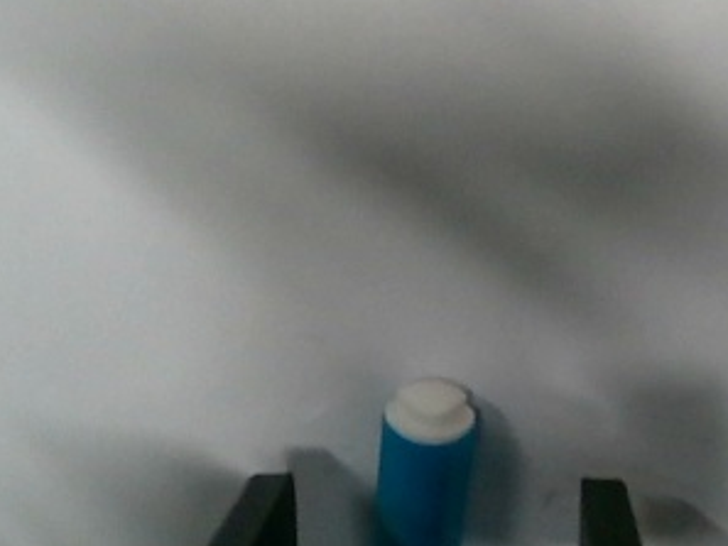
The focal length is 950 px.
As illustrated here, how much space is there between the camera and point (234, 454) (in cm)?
18.3

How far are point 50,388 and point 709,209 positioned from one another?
12.3 cm

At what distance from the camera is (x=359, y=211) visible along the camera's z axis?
16.4 cm

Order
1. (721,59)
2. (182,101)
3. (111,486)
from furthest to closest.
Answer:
(111,486) > (182,101) > (721,59)

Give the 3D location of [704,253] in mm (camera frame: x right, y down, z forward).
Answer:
(57, -3, 154)

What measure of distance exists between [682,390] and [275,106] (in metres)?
0.085

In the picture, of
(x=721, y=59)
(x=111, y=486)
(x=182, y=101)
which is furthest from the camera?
(x=111, y=486)

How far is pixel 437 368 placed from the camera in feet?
0.557

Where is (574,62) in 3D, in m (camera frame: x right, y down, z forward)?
(0.034, -0.034, 0.149)

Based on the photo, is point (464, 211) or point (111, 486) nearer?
point (464, 211)

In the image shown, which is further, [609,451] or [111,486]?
[111,486]

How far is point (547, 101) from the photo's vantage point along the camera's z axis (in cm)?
15.2

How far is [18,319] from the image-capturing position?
0.602 ft

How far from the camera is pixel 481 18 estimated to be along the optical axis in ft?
0.493

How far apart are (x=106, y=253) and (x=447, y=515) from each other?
76mm

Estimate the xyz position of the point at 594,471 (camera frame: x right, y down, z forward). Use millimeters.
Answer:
(41, 36, 170)

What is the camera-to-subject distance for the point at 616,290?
159 mm

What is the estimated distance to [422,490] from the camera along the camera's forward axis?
165 millimetres

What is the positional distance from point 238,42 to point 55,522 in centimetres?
10.0

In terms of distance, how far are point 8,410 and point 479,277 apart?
9.2 centimetres

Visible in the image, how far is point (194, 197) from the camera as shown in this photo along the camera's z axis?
0.556 feet

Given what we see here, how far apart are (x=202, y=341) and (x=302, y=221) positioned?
3.0 centimetres

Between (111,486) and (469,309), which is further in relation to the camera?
(111,486)
